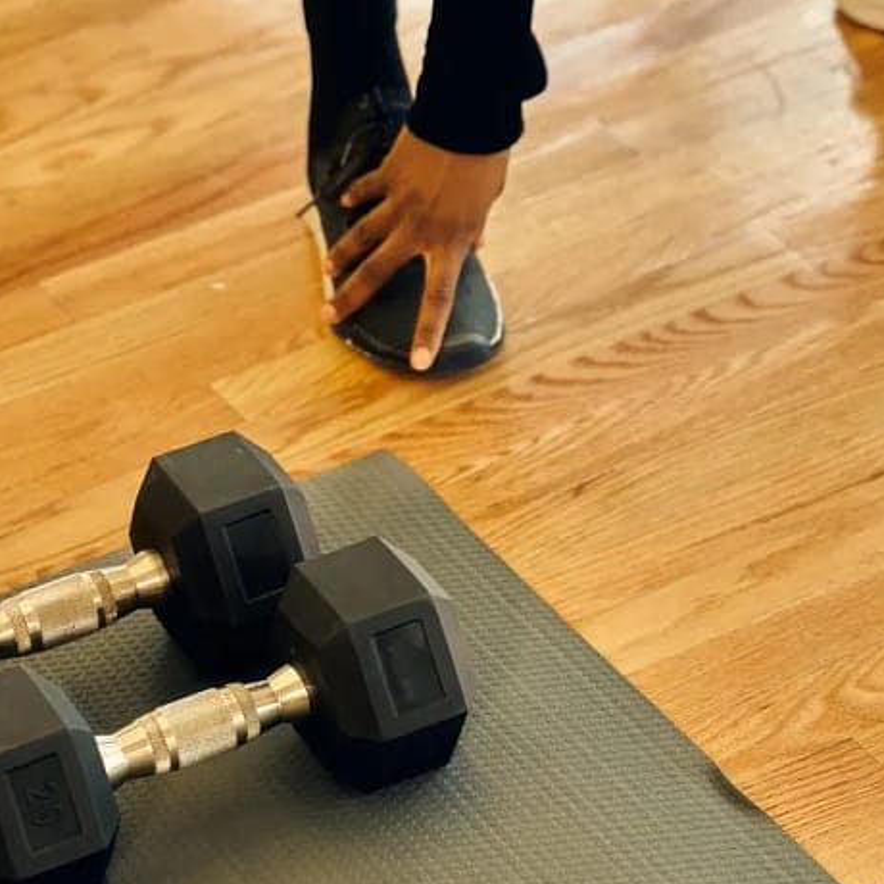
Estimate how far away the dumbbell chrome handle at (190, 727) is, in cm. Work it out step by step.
Endpoints: (102, 767), (310, 687)
True span: about 10.9 cm
Apparent span = sqrt((310 - 102)^2 + (767 - 687)^2) = 223 px
Focal length: about 4690 px
Distance from the camera = focal length * true span / apparent span = 4690 * 10.9 / 223 = 229.2 cm
